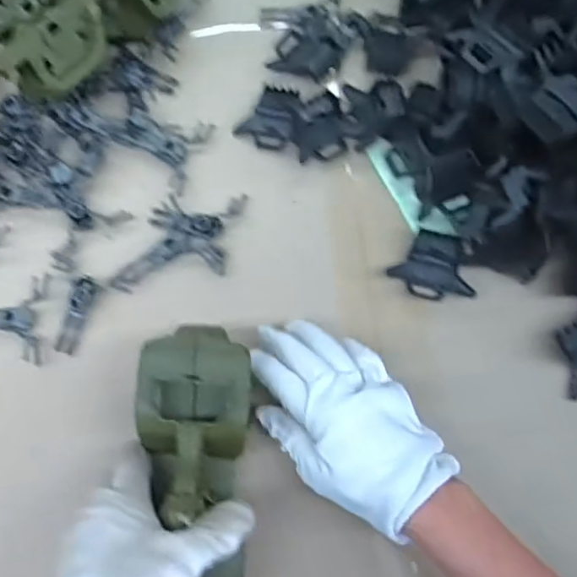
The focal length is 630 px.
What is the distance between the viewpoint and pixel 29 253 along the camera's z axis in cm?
50.1

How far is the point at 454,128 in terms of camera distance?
508 mm

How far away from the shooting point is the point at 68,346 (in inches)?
19.39

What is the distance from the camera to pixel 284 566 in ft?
1.809

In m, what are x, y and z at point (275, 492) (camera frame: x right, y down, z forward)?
(-0.013, 0.175, 0.555)

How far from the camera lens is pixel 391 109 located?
1.775 feet

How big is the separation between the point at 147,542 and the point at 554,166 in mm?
385

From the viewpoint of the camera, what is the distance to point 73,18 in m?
0.496

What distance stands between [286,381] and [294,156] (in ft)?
0.666

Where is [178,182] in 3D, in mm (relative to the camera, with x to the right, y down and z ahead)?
(-95, -91, 527)

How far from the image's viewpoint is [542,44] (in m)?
0.517

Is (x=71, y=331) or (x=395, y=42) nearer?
(x=71, y=331)

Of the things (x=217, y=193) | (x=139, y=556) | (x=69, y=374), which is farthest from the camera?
(x=217, y=193)

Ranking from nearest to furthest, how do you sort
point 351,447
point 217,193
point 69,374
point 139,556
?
1. point 139,556
2. point 351,447
3. point 69,374
4. point 217,193

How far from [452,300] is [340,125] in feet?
0.581

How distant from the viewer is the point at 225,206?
1.749 feet

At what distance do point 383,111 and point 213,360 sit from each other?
265 millimetres

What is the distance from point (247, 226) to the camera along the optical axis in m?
0.526

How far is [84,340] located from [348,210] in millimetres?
246

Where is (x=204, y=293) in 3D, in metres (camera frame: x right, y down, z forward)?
(-0.070, 0.004, 0.511)

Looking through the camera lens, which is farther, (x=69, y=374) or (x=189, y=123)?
(x=189, y=123)

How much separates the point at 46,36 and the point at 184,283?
0.231 m

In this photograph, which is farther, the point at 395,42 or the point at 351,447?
the point at 395,42
